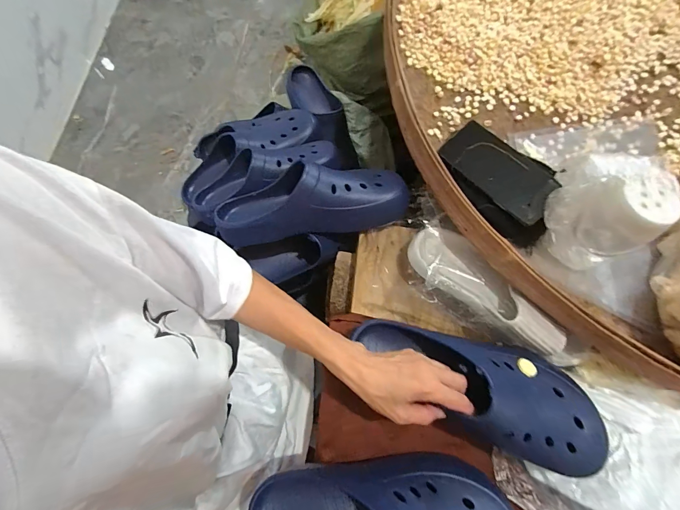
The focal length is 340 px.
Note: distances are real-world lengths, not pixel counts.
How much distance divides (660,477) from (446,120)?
53.2cm

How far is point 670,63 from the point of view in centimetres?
57.1

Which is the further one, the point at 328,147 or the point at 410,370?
the point at 328,147

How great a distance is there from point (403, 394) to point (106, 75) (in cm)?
200.5

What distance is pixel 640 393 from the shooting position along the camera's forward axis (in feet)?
1.35

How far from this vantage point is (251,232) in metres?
0.50

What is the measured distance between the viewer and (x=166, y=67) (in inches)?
63.67

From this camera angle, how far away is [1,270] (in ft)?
0.54

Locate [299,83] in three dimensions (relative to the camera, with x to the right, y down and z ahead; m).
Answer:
(-0.102, -0.438, 0.857)

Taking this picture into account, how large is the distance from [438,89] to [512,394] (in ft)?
1.56

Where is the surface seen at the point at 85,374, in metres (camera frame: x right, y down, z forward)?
(-0.147, 0.069, 0.194)

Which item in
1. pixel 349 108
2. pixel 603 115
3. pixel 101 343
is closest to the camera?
pixel 101 343

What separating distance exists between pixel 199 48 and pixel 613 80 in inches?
66.47

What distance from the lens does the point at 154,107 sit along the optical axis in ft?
4.82

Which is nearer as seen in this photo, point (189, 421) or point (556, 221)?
point (189, 421)

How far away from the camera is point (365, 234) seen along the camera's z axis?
526 millimetres

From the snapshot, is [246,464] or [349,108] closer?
[246,464]

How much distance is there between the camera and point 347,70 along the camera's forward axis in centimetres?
106.8

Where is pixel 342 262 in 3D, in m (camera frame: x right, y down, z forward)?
(0.005, 0.012, 0.553)

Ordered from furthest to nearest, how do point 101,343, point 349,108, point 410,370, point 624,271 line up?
point 349,108 → point 624,271 → point 410,370 → point 101,343

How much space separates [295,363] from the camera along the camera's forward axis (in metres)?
0.54

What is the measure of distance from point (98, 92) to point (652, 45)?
201.1 centimetres

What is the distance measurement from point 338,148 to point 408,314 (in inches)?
17.95
